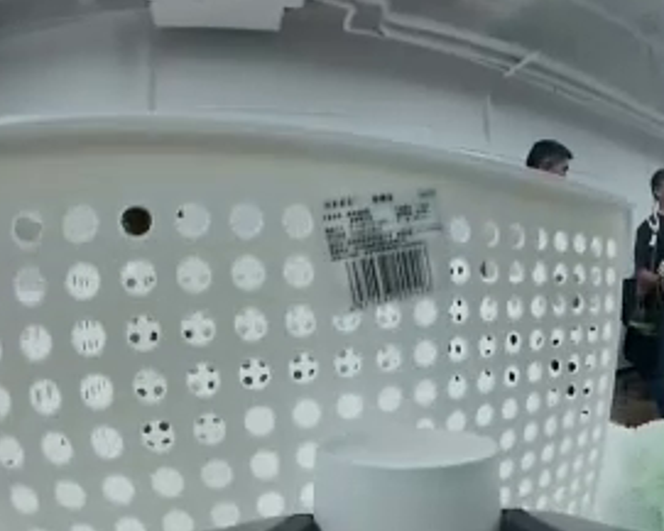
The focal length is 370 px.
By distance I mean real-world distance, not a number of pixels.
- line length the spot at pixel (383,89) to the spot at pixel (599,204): 10.0 ft.
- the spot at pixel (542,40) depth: 10.1 ft.
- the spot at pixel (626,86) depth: 10.6 ft.
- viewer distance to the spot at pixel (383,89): 9.5 ft.
